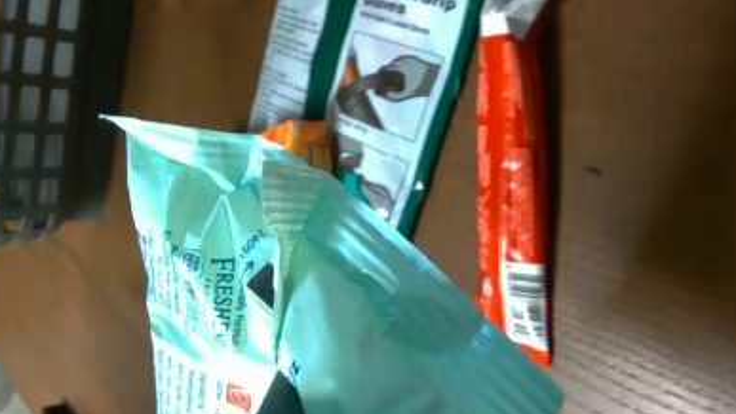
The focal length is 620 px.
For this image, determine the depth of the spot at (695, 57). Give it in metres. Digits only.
0.199
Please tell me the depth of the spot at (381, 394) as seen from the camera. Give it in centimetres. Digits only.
7.8
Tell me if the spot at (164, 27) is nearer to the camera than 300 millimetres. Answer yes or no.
No
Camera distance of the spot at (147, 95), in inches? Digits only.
18.6
